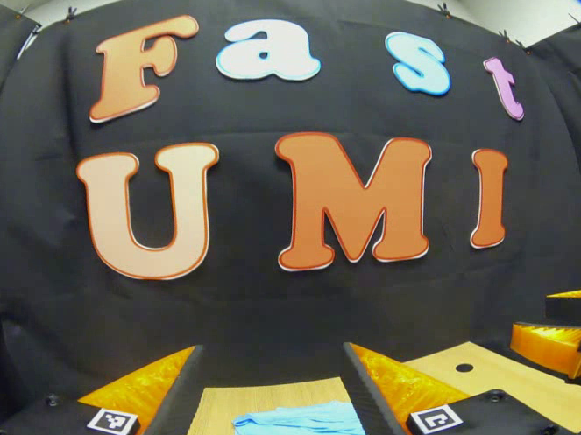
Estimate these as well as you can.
the depth at the spot at pixel <46, 202>?
=> 0.509 meters
Find the distance between the spot at pixel <286, 246> and the camera.
=> 0.594 meters
How far is the spot at pixel <92, 150> away from the spot at pixel <448, 210>?
=> 0.893 meters
